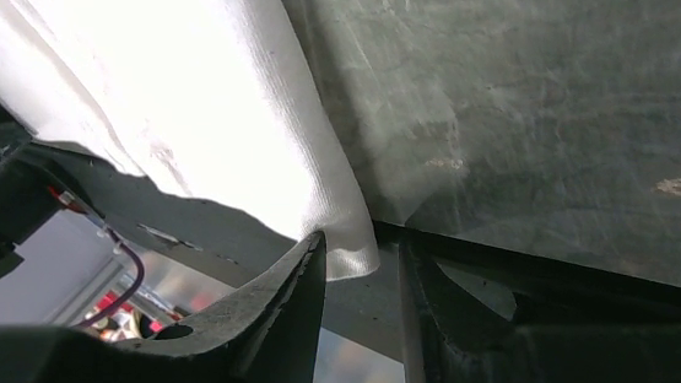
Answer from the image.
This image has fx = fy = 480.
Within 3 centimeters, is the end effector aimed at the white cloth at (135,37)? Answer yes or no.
No
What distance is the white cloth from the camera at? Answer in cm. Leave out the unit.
13.9
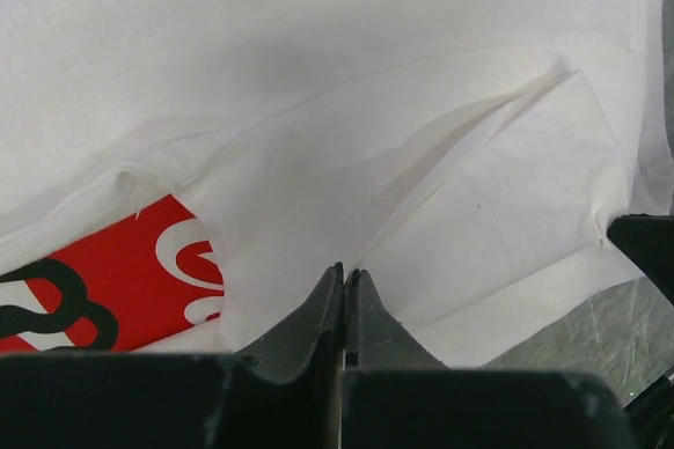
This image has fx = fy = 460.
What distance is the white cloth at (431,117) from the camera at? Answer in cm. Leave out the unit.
21.4
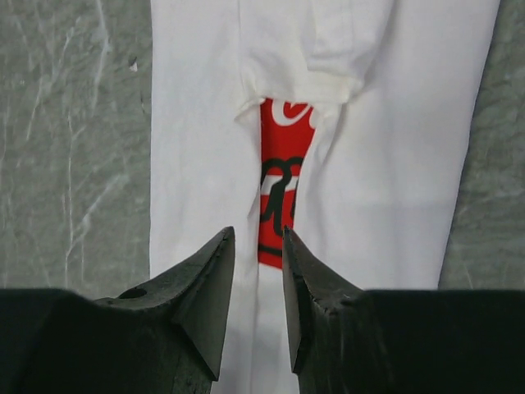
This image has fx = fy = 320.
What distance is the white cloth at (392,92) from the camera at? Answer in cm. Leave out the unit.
21.9
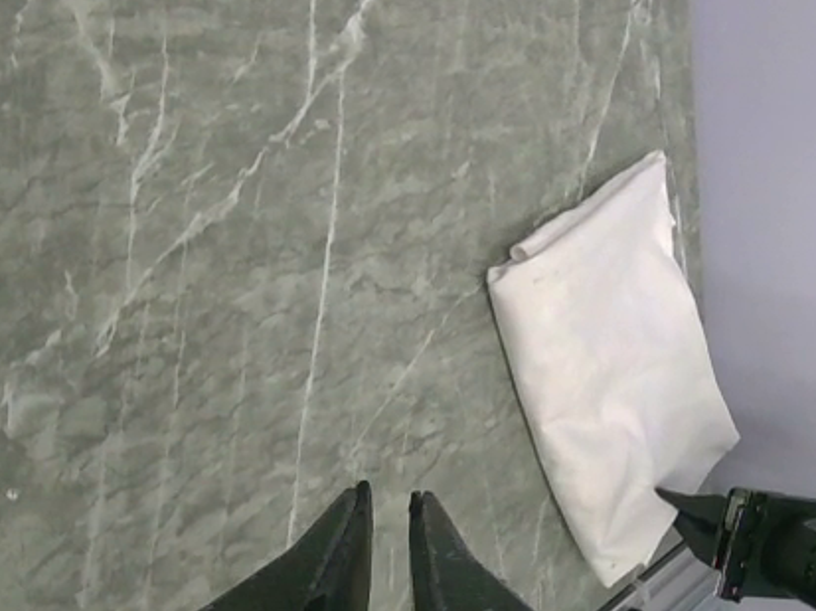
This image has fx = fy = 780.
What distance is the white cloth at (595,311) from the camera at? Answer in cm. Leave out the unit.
54.0
